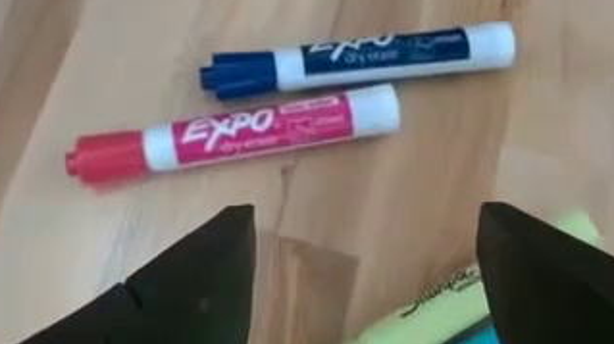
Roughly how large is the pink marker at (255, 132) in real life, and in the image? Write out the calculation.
True size ≈ 12.1 cm
Endpoints: (66, 165), (399, 108)
Size in the image = √((399 - 66)² + (165 - 108)²) = 338 px
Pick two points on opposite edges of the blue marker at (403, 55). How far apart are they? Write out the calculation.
True size ≈ 12.1 cm
Endpoints: (200, 79), (516, 43)
Size in the image = √((516 - 200)² + (79 - 43)²) = 318 px
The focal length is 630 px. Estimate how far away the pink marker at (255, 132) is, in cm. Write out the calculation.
Distance = focal length · true size / size in the image = 630 · 12.1 / 338 = 22.6 cm
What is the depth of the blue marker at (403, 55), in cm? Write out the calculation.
Distance = focal length · true size / size in the image = 630 · 12.1 / 318 = 24.0 cm
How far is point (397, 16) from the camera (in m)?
0.260
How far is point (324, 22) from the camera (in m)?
0.257
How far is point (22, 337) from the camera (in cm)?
21.4
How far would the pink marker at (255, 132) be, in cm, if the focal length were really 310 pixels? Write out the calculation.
Distance = focal length · true size / size in the image = 310 · 12.1 / 338 = 11.1 cm
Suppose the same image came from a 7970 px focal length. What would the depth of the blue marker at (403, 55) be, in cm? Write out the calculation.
Distance = focal length · true size / size in the image = 7970 · 12.1 / 318 = 303.3 cm
